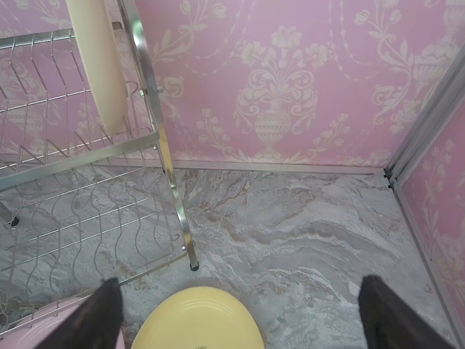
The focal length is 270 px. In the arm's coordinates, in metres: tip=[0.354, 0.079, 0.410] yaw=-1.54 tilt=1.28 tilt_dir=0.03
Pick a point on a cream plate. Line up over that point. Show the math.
Cream plate: at (92, 41)
Spot straight below the gripper: below the picture
Gap right in the picture ≈ -0.120 m
Gap up in the picture ≈ 0.186 m
Picture right, in the arm's axes = (cos(yaw), sin(yaw)) = (cos(-1.54), sin(-1.54)) = (0.031, -1.000)
Picture up, in the arm's axes = (-sin(yaw), cos(yaw)) = (1.000, 0.031)
Move = gap right * picture right + gap up * picture up = -0.120 * (0.031, -1.000) + 0.186 * (1.000, 0.031) = (0.182, 0.126) m
Goal = tip + move = (0.354, 0.079) + (0.182, 0.126) = (0.536, 0.205) m
Length of the move = sqrt(0.182^2 + 0.126^2) = 0.221 m
Lined up to begin with (within 0.02 m)? 0.221 >= 0.02, so no
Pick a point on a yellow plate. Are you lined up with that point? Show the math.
Yellow plate: at (198, 335)
Spot straight below the gripper: below the picture
Gap right in the picture ≈ -0.062 m
Gap up in the picture ≈ 0.075 m
Picture right, in the arm's axes = (cos(yaw), sin(yaw)) = (cos(-1.54), sin(-1.54)) = (0.031, -1.000)
Picture up, in the arm's axes = (-sin(yaw), cos(yaw)) = (1.000, 0.031)
Move = gap right * picture right + gap up * picture up = -0.062 * (0.031, -1.000) + 0.075 * (1.000, 0.031) = (0.073, 0.064) m
Goal = tip + move = (0.354, 0.079) + (0.073, 0.064) = (0.427, 0.143) m
Length of the move = sqrt(0.073^2 + 0.064^2) = 0.097 m
Lined up (within 0.02 m)? 0.097 >= 0.02, so no
